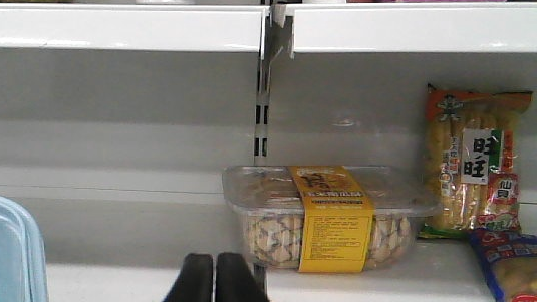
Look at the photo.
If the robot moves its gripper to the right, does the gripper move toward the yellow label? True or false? True
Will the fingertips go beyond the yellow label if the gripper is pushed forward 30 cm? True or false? False
